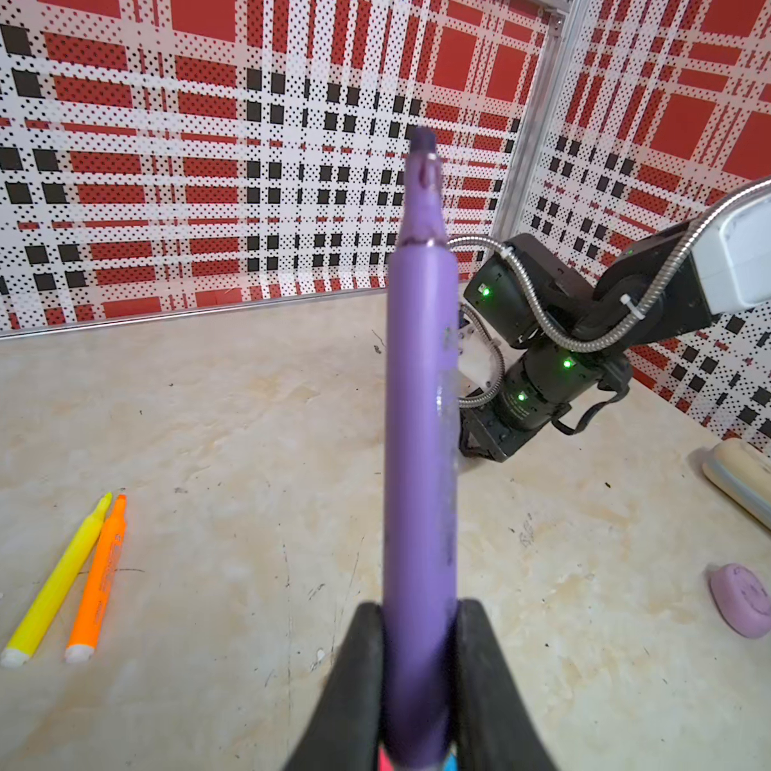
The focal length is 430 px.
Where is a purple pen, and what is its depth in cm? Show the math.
Position in the image: (424, 279)
Edges: (386, 447), (457, 448)
Apparent size = sqrt((457 - 386)**2 + (448 - 447)**2) = 71 px
True size ~ 1.2 cm
Distance = focal length * true size / apparent size = 430 * 1.2 / 71 = 7.3 cm
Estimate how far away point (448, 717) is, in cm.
6.4
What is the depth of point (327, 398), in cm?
51.9
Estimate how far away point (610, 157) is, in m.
0.729
